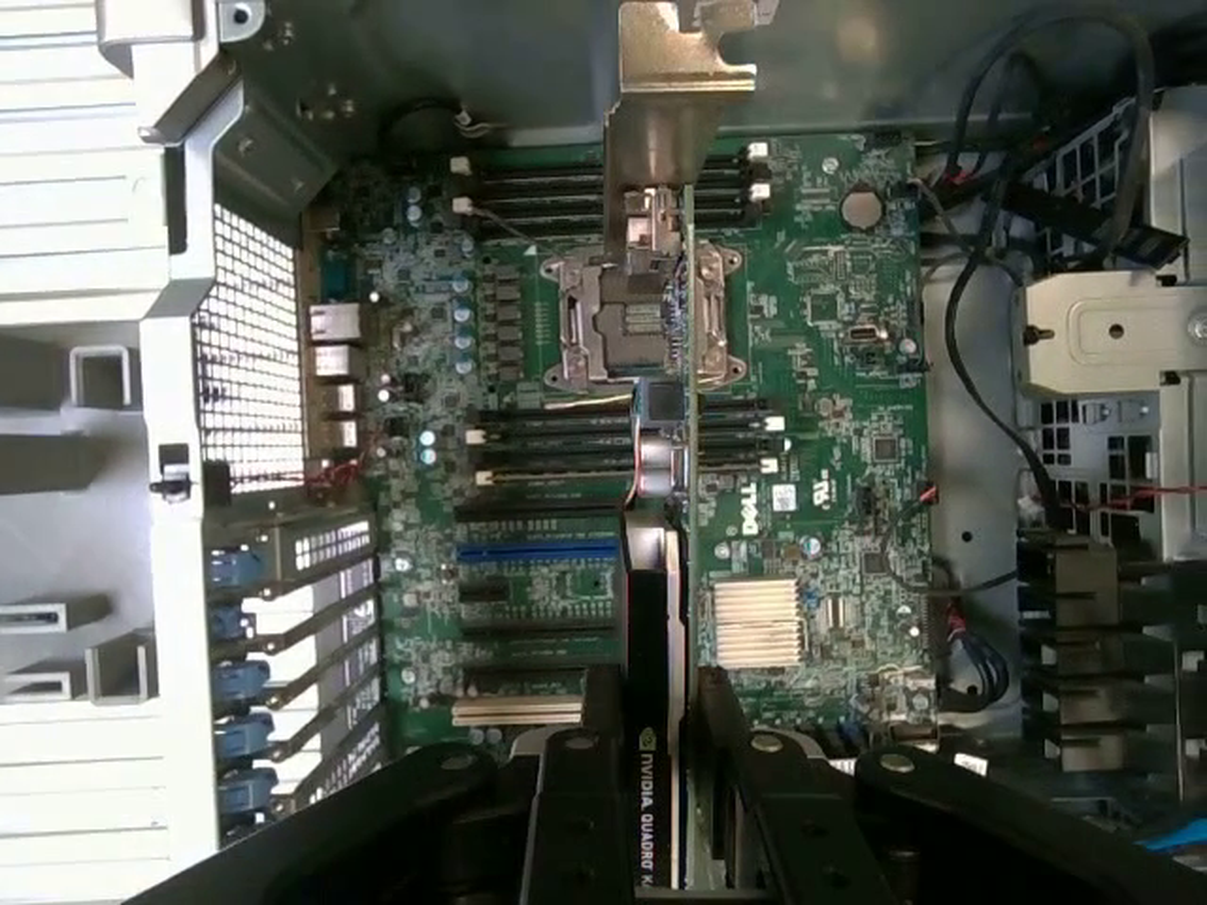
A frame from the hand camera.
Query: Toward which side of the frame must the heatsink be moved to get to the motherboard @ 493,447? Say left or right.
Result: left
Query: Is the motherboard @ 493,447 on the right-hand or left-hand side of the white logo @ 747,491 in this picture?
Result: left
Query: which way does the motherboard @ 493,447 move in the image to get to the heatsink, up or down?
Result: down
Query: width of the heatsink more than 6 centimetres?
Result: no
